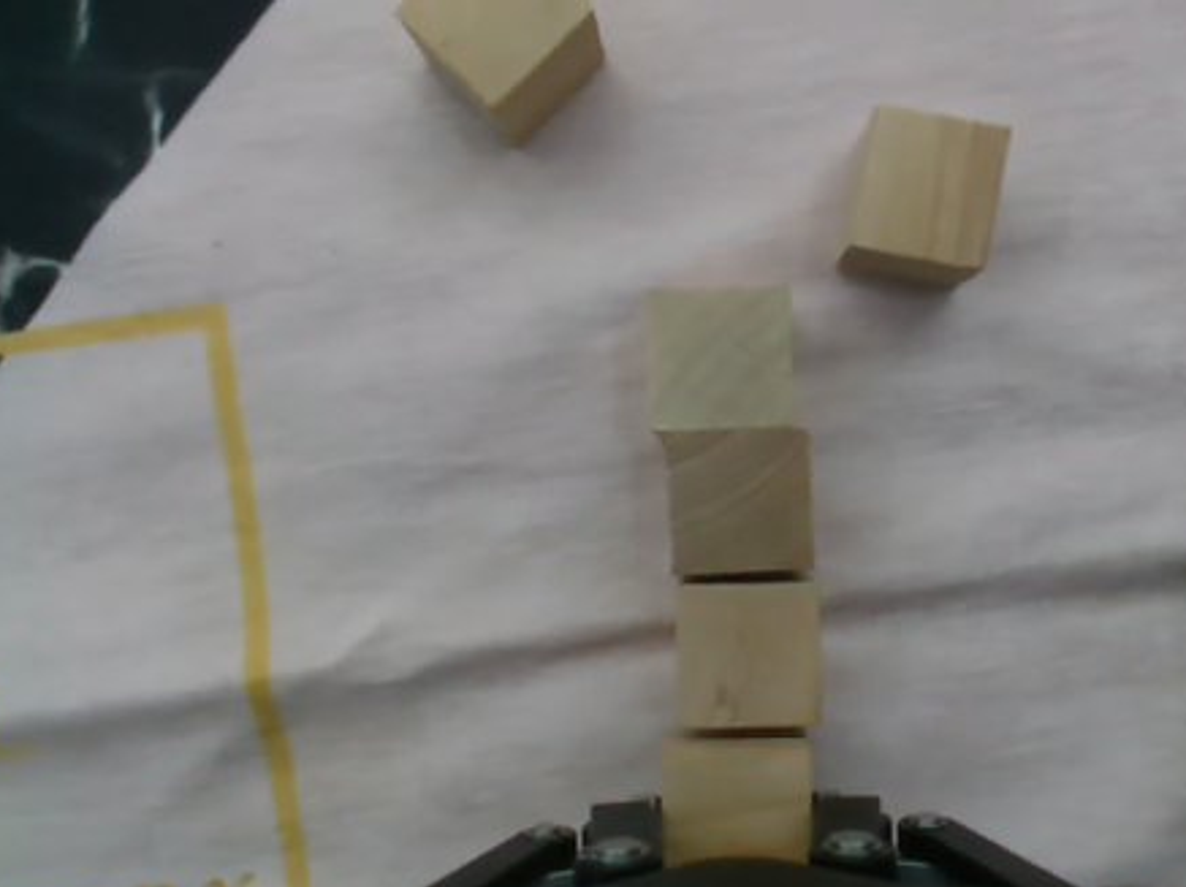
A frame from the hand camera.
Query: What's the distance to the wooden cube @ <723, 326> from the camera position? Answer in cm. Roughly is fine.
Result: 25 cm.
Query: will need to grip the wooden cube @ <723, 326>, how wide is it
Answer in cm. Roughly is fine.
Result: 3 cm.
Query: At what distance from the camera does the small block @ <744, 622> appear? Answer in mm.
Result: 255 mm.
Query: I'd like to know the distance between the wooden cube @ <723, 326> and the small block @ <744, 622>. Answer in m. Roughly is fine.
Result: 0.06 m.
